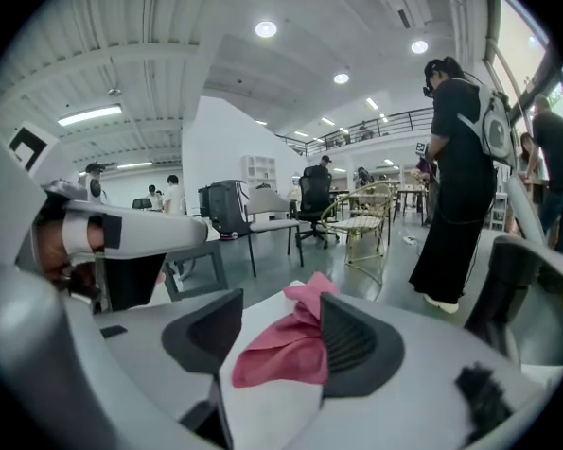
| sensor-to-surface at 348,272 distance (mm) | 1140 |
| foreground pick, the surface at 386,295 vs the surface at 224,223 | surface at 386,295 |
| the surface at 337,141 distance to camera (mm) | 5612 |
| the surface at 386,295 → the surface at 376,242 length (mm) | 1116 |
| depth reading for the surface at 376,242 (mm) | 1729 |
